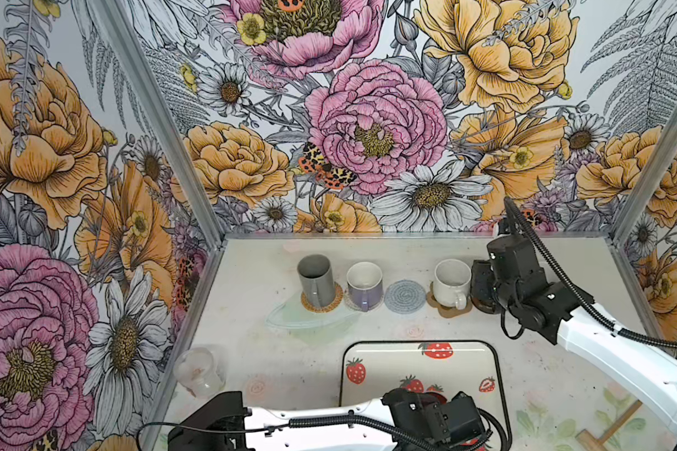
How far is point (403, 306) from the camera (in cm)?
107.6
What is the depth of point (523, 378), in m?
0.952
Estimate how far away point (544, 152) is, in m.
1.079
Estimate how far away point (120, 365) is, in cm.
85.4
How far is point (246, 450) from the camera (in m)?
0.424
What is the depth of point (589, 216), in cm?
125.5
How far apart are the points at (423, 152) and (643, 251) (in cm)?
67.7
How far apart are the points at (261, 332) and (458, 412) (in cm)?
61.5
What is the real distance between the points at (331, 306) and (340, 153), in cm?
39.1
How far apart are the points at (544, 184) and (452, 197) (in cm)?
25.2
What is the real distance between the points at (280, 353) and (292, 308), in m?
0.131
